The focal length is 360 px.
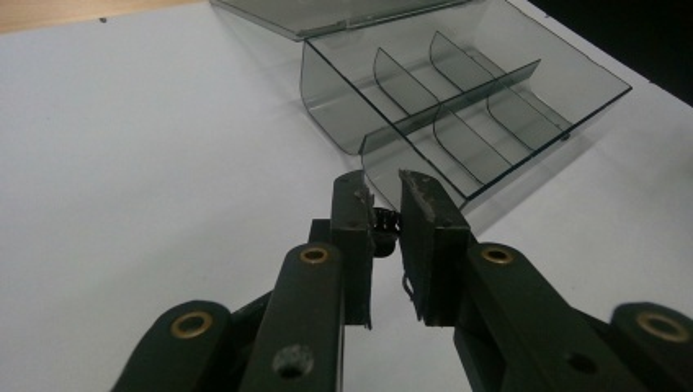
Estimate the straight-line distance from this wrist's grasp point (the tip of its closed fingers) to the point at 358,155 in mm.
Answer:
102

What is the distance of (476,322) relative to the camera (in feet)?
0.232

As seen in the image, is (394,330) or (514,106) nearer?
(394,330)

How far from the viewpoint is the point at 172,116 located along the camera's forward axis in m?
0.201

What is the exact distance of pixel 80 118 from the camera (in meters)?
0.189

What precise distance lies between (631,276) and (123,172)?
0.280m

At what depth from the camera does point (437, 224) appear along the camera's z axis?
0.076 metres

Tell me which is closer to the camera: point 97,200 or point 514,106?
point 97,200

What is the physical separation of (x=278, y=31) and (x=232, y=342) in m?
0.190

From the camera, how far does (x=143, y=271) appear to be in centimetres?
15.0

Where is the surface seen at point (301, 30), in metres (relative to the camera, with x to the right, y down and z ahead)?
(-0.026, -0.094, 0.200)

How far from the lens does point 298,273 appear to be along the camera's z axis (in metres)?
0.066

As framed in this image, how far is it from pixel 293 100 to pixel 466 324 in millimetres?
187

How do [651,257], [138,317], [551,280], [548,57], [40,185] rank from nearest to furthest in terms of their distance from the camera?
[138,317] < [40,185] < [551,280] < [651,257] < [548,57]

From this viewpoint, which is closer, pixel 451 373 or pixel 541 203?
pixel 451 373

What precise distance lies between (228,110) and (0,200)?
11.3cm

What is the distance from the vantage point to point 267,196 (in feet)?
0.601

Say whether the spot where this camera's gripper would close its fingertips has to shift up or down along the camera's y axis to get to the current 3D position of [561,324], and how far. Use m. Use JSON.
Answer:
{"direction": "down", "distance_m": 0.018}

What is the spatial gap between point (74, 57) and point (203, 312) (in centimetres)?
23.1

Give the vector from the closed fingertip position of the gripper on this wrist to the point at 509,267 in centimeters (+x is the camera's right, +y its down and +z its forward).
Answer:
(2.2, 1.2, -4.3)

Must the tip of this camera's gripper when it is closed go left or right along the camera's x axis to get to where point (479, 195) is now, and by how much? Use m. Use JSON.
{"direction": "right", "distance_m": 0.048}

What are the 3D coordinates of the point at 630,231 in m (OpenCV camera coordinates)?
(0.178, 0.022, 0.221)

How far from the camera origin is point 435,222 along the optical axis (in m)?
0.076

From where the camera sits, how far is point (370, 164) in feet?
0.629

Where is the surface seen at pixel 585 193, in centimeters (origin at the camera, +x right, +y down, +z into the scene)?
(15.8, -0.2, 23.3)

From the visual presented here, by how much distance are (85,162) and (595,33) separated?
0.505m

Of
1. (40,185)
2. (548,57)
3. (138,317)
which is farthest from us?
(548,57)
